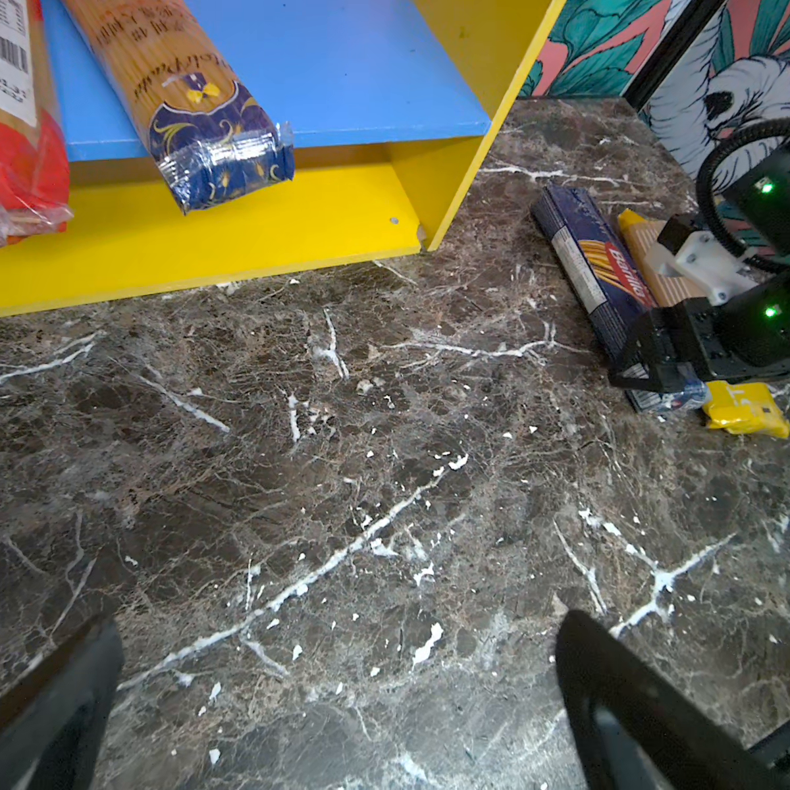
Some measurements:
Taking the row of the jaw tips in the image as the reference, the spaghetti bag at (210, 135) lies above it.
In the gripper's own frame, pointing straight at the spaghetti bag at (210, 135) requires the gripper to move up.
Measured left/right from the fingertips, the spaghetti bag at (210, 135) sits 65 mm left.
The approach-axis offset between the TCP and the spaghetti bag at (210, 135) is 210 mm.
